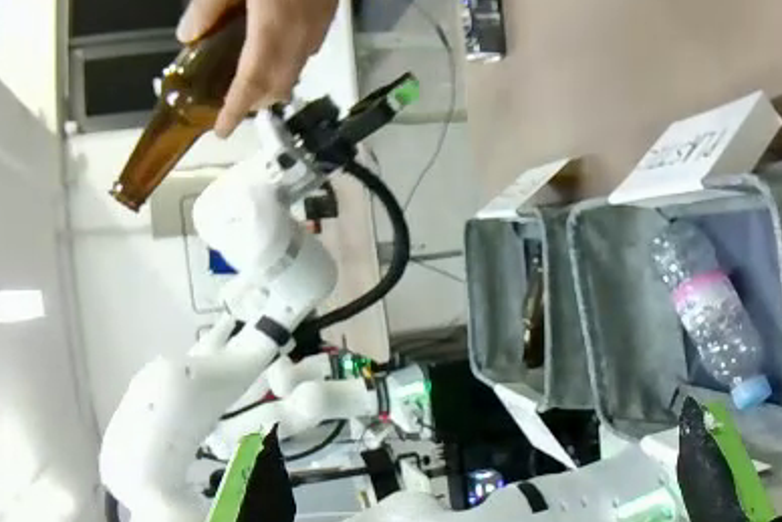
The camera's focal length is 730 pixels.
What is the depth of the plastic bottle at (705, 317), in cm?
59.4
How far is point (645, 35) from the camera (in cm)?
65.9
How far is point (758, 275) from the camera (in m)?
0.540
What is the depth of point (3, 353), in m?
3.141
